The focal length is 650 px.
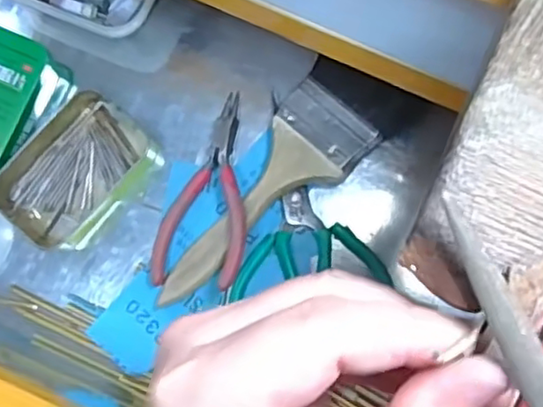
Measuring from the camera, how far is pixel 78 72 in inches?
17.31

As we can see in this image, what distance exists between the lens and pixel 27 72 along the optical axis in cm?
40.6

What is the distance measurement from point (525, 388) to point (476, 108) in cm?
7.3

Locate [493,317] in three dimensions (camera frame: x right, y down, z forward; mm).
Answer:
(55, 28, 160)

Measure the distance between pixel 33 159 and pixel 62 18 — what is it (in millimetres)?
93

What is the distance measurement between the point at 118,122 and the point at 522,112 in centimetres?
30.3

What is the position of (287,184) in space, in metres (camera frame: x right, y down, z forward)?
(0.010, -0.011, 0.389)

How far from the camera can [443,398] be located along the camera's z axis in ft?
0.551

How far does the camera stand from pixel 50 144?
16.54 inches

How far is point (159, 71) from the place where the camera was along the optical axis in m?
0.433

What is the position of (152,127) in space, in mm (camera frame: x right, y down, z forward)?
(-76, -49, 424)

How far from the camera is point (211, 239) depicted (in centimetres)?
39.3

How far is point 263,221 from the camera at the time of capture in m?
0.401

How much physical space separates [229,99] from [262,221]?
0.082 m

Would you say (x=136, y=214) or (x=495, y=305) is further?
(x=136, y=214)

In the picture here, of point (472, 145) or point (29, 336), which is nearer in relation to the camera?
point (472, 145)

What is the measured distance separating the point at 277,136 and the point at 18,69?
0.164m

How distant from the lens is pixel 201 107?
16.70 inches

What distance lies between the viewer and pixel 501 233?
0.548 ft
